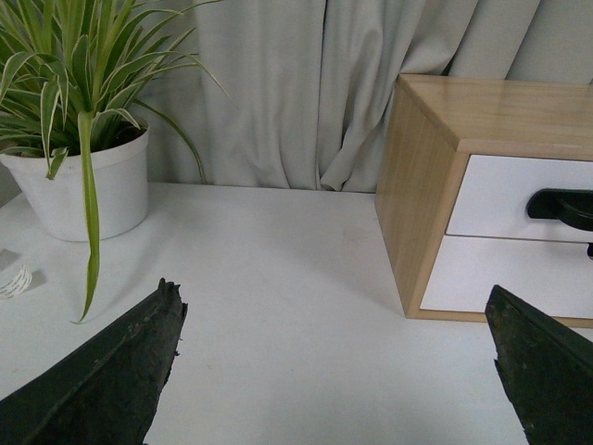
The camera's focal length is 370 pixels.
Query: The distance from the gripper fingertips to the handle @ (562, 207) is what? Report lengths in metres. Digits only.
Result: 0.308
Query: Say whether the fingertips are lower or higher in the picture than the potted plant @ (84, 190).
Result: lower
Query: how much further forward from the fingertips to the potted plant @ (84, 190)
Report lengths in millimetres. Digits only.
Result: 263
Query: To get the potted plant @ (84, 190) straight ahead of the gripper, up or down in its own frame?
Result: down
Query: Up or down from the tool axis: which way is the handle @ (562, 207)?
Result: down
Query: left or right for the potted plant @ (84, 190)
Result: left
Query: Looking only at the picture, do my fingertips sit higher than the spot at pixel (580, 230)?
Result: no
